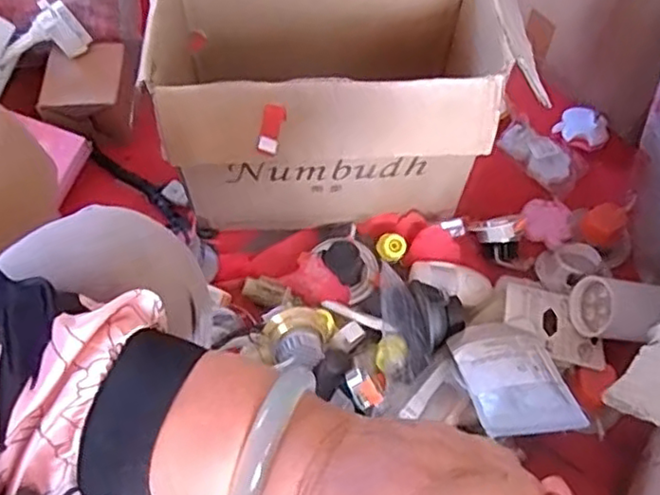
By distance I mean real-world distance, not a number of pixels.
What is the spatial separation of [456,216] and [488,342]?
22.3cm

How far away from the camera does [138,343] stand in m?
0.31

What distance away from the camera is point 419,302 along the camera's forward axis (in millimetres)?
792

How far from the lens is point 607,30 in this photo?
34.89 inches

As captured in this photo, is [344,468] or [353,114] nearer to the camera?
[344,468]

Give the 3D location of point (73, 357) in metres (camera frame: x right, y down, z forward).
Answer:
(-0.115, 0.049, 0.293)

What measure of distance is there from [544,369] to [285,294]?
1.056 feet

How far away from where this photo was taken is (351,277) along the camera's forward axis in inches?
33.63

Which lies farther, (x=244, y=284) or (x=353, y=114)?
(x=244, y=284)

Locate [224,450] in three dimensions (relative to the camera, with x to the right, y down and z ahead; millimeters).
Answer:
(-46, 87, 284)

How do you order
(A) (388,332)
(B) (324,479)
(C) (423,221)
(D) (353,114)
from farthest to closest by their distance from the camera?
(C) (423,221) → (A) (388,332) → (D) (353,114) → (B) (324,479)

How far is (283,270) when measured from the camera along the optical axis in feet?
2.91

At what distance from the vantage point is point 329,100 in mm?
648

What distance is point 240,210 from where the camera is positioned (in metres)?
0.84

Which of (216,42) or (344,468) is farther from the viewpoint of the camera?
(216,42)

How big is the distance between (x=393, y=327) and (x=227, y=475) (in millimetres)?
509

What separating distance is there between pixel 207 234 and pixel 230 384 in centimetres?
61.9

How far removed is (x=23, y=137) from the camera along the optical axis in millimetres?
617

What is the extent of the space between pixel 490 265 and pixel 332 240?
0.723ft

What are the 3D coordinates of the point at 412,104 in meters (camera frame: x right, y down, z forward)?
(0.084, -0.145, 0.654)

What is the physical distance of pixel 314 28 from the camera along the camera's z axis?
33.17 inches

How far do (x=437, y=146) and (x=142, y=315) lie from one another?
1.476 ft

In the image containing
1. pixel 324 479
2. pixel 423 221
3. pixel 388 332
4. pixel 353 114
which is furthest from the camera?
pixel 423 221
